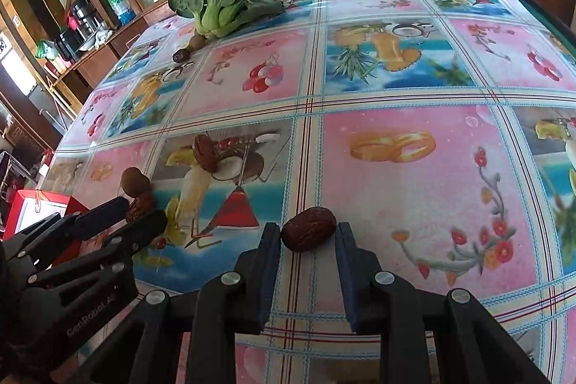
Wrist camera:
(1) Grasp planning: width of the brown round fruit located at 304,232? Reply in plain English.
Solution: Somewhere near 1.8 centimeters.
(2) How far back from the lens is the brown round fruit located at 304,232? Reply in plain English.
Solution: 11.6 centimeters or so.
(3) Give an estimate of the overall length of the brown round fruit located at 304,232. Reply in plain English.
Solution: About 2.7 centimeters.
